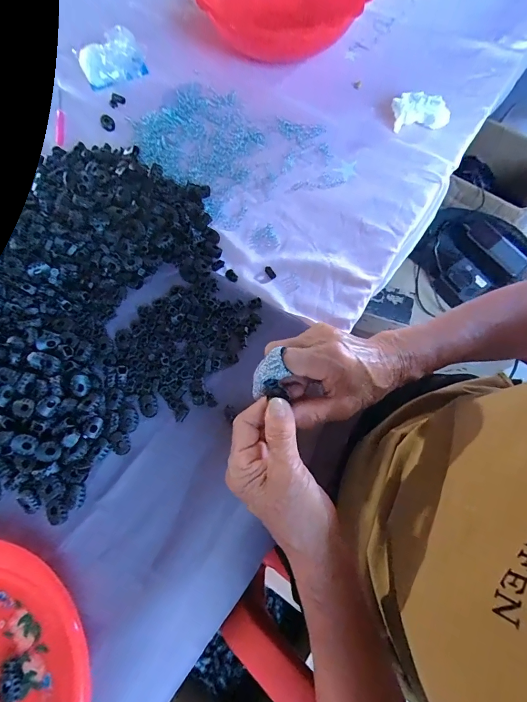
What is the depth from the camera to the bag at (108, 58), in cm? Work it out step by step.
Edges: (83, 74), (138, 47)
Real size parallel to the image plane ≈ 8.6 cm
Size in pixels = sqrt((138 - 83)^2 + (74 - 47)^2) = 61 px
Focal length ≈ 360 px
Distance from the camera = focal length * real size / size in pixels = 360 * 8.6 / 61 = 50.8 cm
